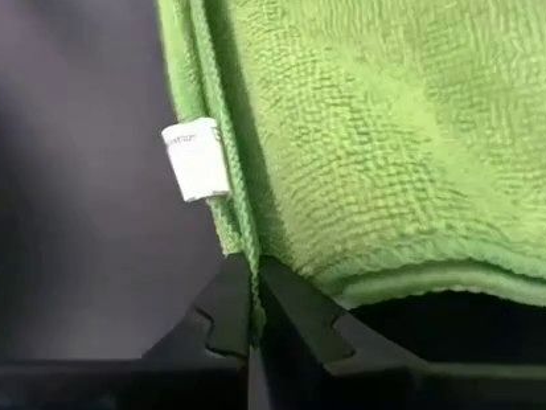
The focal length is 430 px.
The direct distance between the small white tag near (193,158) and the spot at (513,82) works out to 7.5 cm.
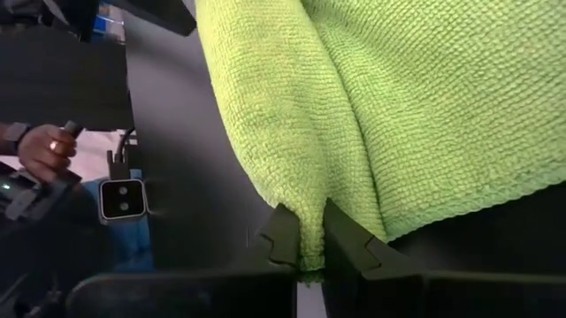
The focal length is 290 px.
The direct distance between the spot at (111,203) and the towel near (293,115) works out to 28.9 cm.
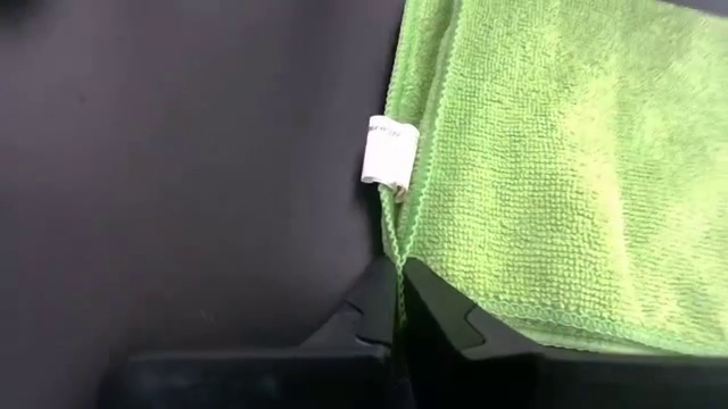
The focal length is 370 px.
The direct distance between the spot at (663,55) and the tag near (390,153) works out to 12.7 cm.
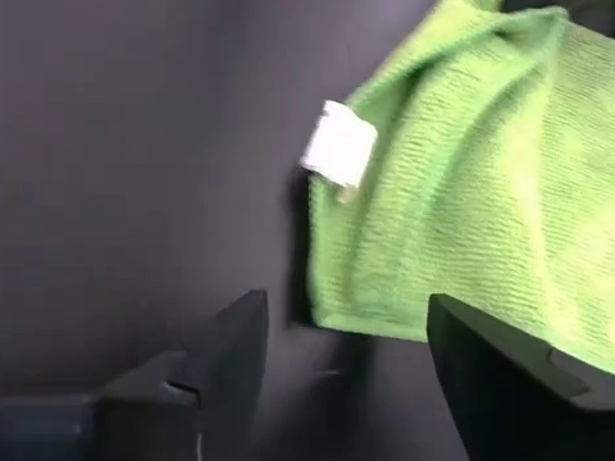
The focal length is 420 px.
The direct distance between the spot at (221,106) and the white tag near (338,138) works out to 4.2 cm.
